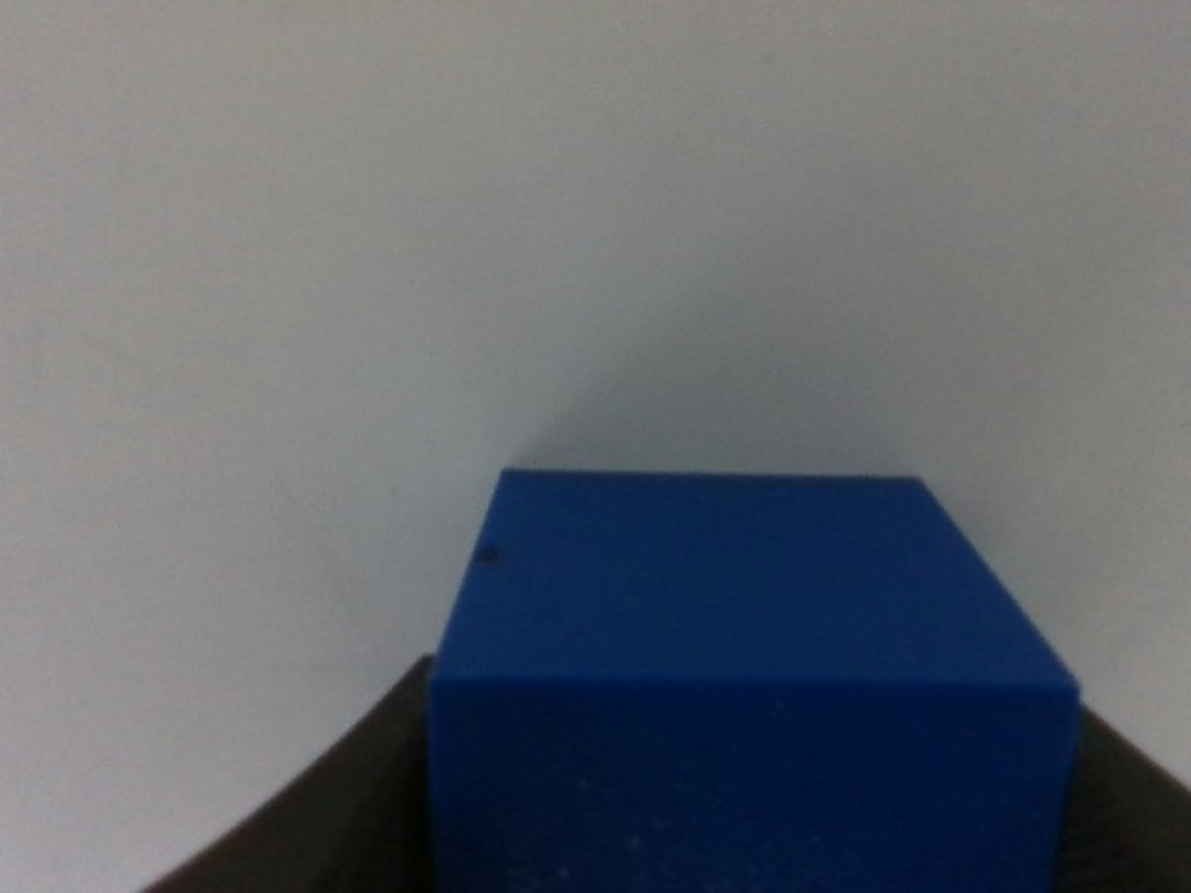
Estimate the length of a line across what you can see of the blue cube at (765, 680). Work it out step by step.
True size ≈ 5.3 cm
Edge pixels: (430, 680), (1073, 680)
Apparent size = 1073 − 430 = 643 px
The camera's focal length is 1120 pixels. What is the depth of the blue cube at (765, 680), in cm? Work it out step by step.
Depth = focal length × true size ÷ apparent size = 1120 × 5.3 ÷ 643 = 9.2 cm
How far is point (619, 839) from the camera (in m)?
0.094
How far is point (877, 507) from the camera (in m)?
0.135
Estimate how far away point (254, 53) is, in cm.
12.9
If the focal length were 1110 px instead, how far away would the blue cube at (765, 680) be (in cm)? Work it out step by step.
Depth = focal length × true size ÷ apparent size = 1110 × 5.3 ÷ 643 = 9.1 cm
